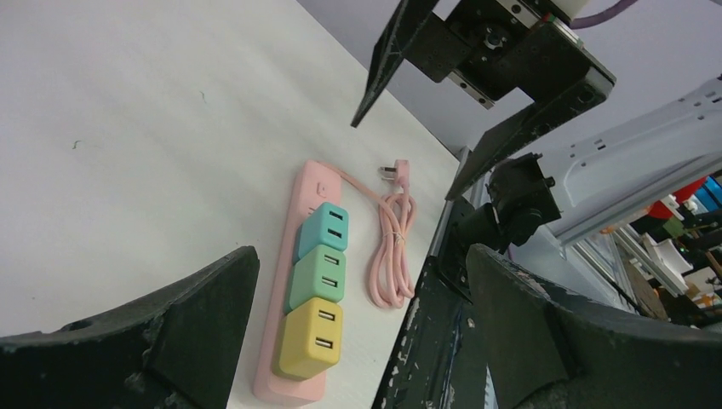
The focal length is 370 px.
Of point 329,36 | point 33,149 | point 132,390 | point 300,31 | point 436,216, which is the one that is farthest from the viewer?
point 329,36

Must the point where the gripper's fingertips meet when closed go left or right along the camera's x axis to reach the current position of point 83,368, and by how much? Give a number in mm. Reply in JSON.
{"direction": "left", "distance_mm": 42}

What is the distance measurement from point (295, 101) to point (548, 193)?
330 millimetres

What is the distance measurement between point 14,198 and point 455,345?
393 mm

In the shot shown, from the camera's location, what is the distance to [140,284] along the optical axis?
245mm

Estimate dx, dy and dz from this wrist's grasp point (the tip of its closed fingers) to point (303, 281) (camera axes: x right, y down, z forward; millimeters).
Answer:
(-42, 34, 106)

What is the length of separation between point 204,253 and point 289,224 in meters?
0.077

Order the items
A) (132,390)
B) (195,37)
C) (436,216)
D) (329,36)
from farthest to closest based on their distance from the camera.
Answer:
(329,36)
(436,216)
(195,37)
(132,390)

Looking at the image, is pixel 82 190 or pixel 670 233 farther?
pixel 670 233

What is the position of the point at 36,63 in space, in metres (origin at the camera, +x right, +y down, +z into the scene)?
(-0.260, -0.112, 0.287)

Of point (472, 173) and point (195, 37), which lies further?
point (195, 37)

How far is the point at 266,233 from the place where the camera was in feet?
1.090

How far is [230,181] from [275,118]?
12.5 cm

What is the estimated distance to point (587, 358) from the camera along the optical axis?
0.069 m

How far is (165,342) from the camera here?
8.0cm

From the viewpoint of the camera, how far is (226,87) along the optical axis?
1.349 ft

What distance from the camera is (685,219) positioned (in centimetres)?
121.9

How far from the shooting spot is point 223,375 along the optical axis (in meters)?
0.112

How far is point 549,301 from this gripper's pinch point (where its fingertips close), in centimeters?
7.7

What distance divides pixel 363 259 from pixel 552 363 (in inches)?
12.36

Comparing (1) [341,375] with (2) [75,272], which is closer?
(2) [75,272]

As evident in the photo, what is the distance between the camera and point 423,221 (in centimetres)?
50.6

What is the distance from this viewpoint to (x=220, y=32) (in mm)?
463

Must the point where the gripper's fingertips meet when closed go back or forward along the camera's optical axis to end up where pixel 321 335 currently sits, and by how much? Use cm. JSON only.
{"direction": "forward", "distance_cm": 7.5}

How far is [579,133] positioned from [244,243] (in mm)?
657

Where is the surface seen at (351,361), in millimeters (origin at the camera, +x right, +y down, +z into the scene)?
(-13, 132, 312)

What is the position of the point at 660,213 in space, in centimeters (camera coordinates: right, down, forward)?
(92.5, 2.4, 114.7)
